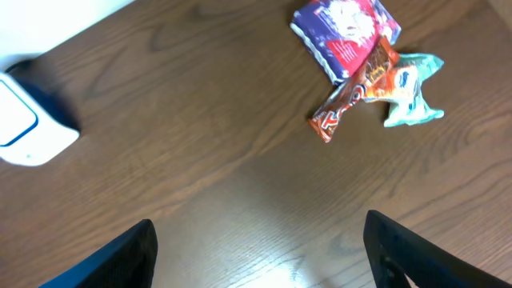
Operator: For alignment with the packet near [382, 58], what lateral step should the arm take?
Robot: right by 7.6 inches
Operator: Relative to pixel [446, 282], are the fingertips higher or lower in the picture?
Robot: higher
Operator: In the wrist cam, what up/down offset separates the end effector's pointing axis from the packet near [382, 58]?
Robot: up by 1.0 inches
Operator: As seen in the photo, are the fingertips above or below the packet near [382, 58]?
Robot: below
